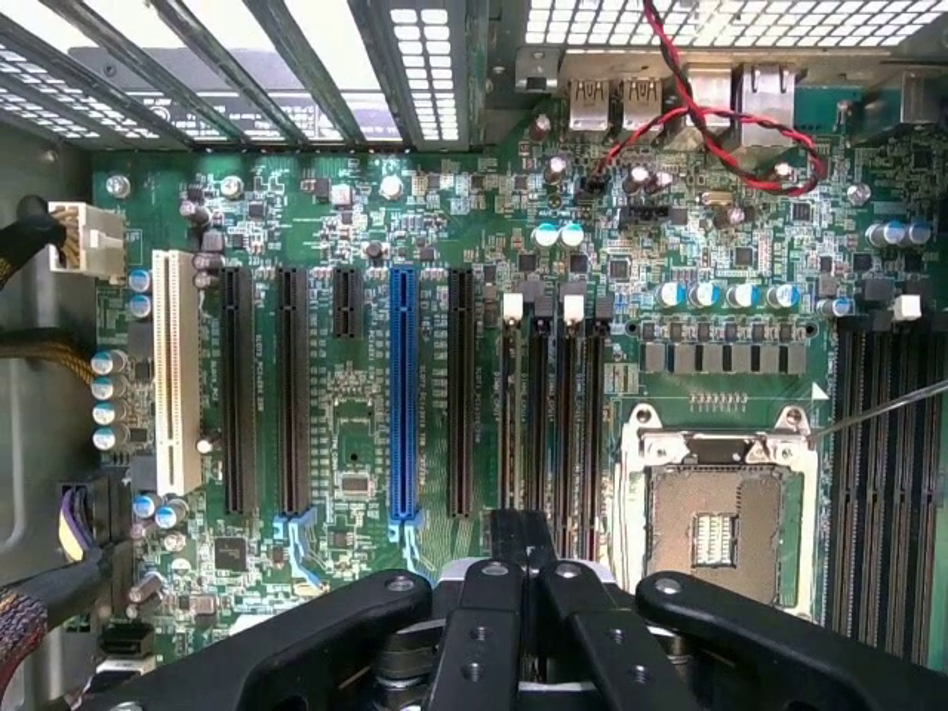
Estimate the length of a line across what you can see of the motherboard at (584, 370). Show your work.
True size ≈ 28.2 cm
Endpoints: (103, 395), (874, 356)
Size in the image = sqrt((874 - 103)^2 + (395 - 356)^2) = 772 px
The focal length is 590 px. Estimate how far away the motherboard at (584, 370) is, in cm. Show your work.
Depth = focal length * true size / size in the image = 590 * 28.2 / 772 = 21.6 cm
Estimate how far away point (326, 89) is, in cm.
15.9
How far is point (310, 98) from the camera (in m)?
0.169
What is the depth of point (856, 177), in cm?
21.3
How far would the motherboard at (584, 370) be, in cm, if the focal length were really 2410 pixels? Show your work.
Depth = focal length * true size / size in the image = 2410 * 28.2 / 772 = 88.0 cm
